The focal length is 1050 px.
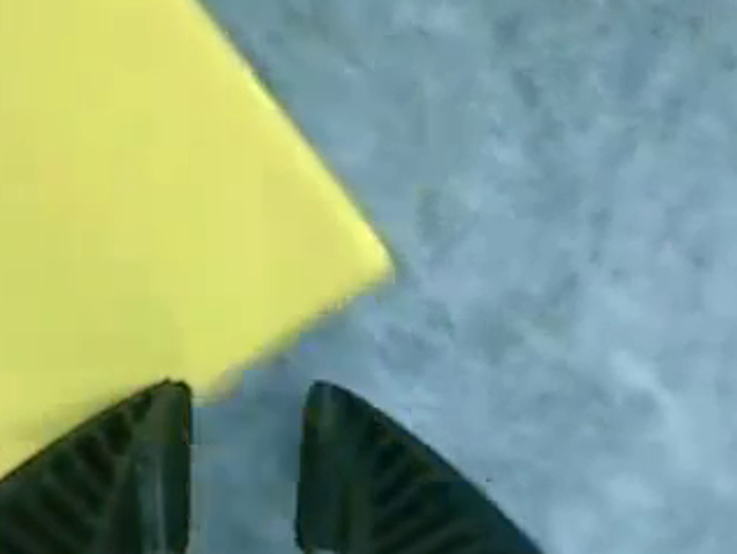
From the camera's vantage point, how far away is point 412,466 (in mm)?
108

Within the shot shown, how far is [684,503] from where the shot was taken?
0.406ft

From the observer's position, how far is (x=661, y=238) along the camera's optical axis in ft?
0.37

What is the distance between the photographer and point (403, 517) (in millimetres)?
101

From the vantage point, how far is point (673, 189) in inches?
4.39

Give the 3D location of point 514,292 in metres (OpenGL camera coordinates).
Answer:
(0.015, -0.002, -0.114)

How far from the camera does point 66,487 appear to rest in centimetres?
10.1

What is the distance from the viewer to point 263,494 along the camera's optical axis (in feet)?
0.39

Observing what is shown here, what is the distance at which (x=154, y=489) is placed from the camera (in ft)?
0.35

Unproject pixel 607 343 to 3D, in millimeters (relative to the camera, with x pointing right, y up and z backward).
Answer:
(26, -7, -117)

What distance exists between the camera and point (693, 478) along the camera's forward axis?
0.403ft
